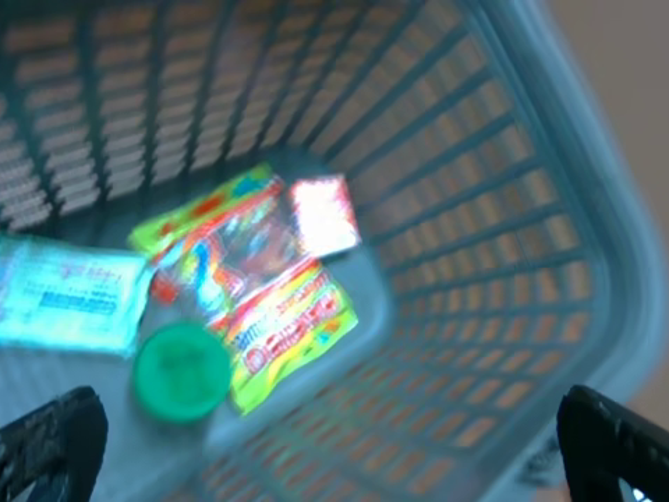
grip width for the red-and-white packet located at (318, 194): 5.9cm
viewer distance to the red-and-white packet located at (318, 194): 44.8cm
